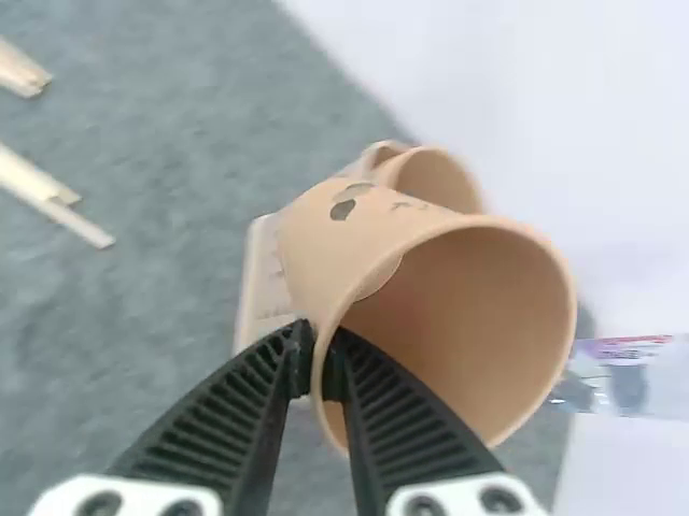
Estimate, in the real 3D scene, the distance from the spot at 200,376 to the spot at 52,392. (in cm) It's about 8.9 centimeters.
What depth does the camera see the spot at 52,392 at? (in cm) Its depth is about 29.1 centimeters.
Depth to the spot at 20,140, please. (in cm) About 30.4 centimeters from the camera.
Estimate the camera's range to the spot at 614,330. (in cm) Roughly 62.9 centimeters from the viewpoint.
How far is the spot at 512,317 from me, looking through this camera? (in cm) 16.4 centimeters, roughly.
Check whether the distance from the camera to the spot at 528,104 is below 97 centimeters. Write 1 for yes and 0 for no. 1
